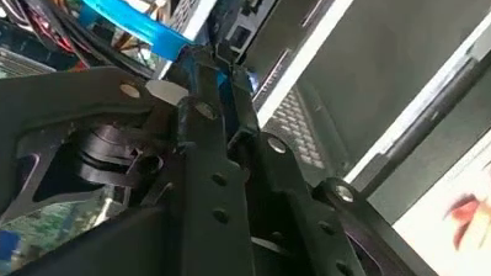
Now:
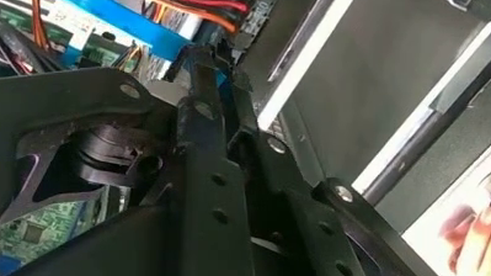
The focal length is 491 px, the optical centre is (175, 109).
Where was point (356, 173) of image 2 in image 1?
[378, 134]
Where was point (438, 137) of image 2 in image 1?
[474, 84]
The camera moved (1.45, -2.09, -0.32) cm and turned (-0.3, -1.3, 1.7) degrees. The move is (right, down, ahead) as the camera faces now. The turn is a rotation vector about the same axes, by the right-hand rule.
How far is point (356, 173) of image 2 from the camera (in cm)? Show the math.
In image 1: (378, 134)
Lens distortion: small
Corrected for the turn = (378, 134) rotated by (0.3, 1.3, -1.7) degrees = (392, 125)
Disparity in y = 125 - 173 = -48 px
Pixels from centre = 125 - 109 = 16 px
Depth = (focal length * move down - pixels from centre * move ahead) / disparity = (491 * (-2.09) - 16 * (-0.32)) / (-48) = (-1026.19 - (-5.12)) / (-48) = -1021.07 / (-48) = 21.3 cm
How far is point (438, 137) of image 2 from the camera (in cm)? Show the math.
In image 1: (474, 84)
Lens distortion: small
Corrected for the turn = (474, 84) rotated by (0.3, 1.3, -1.7) degrees = (489, 72)
Disparity in y = 72 - 137 = -65 px
Pixels from centre = 72 - 109 = -37 px
Depth = (focal length * move down - pixels from centre * move ahead) / disparity = (491 * (-2.09) - (-37) * (-0.32)) / (-65) = (-1026.19 - 11.84) / (-65) = -1038.03 / (-65) = 16.0 cm
